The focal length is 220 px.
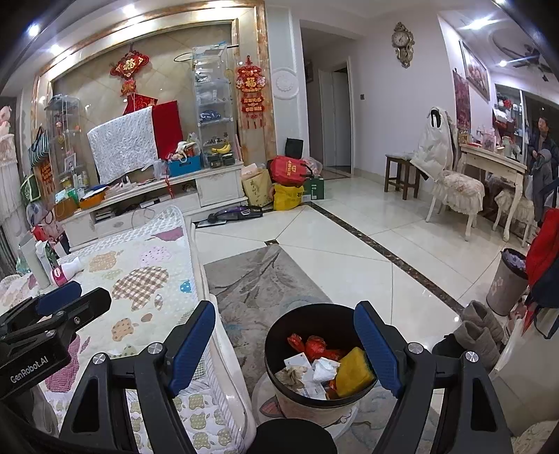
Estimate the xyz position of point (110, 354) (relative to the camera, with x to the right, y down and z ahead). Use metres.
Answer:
(-0.243, 0.151, 0.207)

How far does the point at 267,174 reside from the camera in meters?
1.911

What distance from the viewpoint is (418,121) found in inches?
70.99

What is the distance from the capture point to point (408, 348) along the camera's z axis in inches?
2.71

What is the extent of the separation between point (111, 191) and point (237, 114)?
1.383m

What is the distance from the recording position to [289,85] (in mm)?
1845

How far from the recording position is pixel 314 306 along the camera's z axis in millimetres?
398

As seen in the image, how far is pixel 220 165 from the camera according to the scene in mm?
1674

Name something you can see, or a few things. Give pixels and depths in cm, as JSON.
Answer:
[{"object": "TV cabinet", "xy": [157, 199], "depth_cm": 166.7}, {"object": "yellow sponge", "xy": [353, 372], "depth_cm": 30.6}, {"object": "grey rug", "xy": [259, 279], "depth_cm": 113.3}, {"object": "black-lined trash bin", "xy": [314, 318], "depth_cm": 40.8}]

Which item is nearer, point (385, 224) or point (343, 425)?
point (343, 425)

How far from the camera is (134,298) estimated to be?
1.028 ft

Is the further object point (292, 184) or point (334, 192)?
point (334, 192)

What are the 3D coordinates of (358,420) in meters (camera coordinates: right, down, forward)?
(0.236, 0.523, 0.467)

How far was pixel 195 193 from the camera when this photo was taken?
5.667 ft

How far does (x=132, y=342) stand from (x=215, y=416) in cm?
16.7

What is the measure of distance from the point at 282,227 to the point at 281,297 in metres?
0.771

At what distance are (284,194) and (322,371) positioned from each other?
5.714 ft
